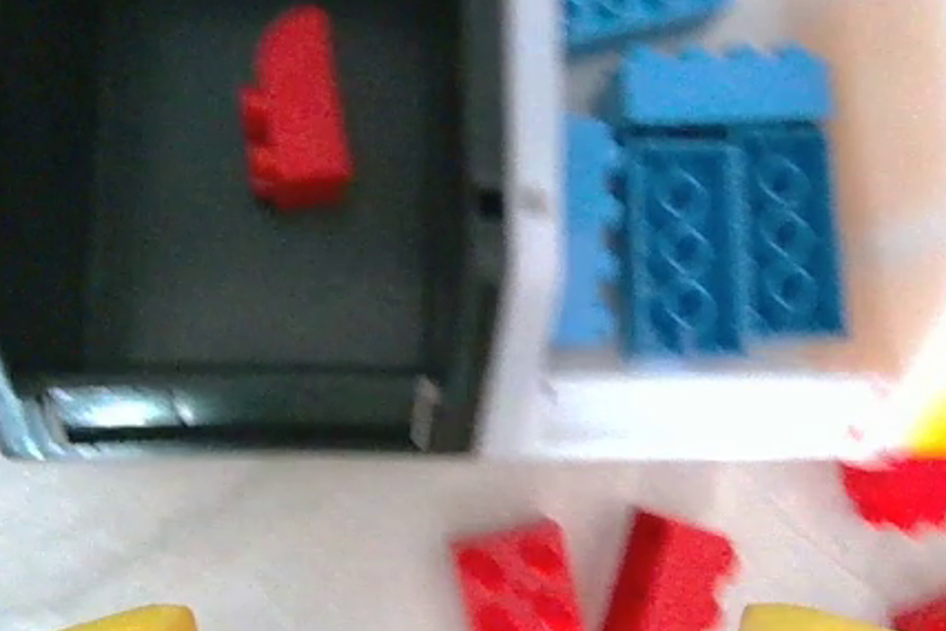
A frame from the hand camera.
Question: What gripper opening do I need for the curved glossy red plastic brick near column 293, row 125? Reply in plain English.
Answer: Approximately 2.7 cm.

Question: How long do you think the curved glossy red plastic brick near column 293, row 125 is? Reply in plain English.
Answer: Probably 5.3 cm.

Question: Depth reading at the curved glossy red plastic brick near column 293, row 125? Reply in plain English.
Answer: It's roughly 23.4 cm from the lens.

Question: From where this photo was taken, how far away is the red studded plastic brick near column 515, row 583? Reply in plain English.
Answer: Looks like 24.6 cm.

